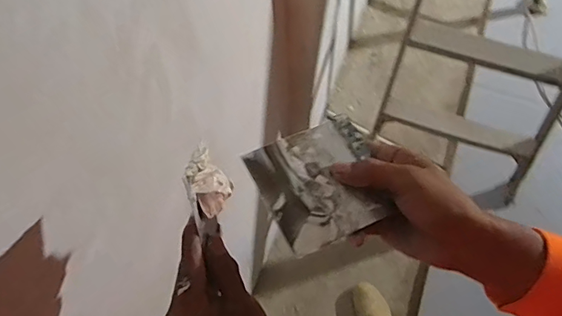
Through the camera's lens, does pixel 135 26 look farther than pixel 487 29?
No

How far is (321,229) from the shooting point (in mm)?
356

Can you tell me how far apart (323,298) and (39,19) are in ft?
4.55

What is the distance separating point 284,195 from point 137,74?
165 mm

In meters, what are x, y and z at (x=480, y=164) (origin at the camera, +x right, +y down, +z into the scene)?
(0.735, 0.026, 1.637)

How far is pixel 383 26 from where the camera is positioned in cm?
191.1

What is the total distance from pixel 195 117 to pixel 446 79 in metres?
1.42

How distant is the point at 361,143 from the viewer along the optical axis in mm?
399

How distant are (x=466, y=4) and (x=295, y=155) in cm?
185.6

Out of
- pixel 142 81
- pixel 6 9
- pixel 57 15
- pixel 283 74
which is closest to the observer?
pixel 6 9

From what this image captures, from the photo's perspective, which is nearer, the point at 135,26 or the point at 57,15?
the point at 57,15

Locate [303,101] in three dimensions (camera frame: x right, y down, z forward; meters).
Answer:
(0.051, -0.125, 1.010)

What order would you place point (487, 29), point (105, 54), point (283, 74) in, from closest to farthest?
point (105, 54) → point (283, 74) → point (487, 29)

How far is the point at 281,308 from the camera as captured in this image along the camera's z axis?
1472mm

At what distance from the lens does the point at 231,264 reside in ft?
1.24

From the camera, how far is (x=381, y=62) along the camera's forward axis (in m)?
1.80

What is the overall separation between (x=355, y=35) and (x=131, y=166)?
5.277 feet

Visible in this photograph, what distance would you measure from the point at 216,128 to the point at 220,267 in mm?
302

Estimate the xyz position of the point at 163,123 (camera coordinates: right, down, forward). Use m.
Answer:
(-0.119, -0.035, 0.474)

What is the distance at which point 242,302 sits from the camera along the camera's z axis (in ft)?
1.25

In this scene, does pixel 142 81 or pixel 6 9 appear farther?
pixel 142 81

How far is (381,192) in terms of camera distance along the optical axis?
1.240 feet

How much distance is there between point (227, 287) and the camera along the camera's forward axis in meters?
0.37
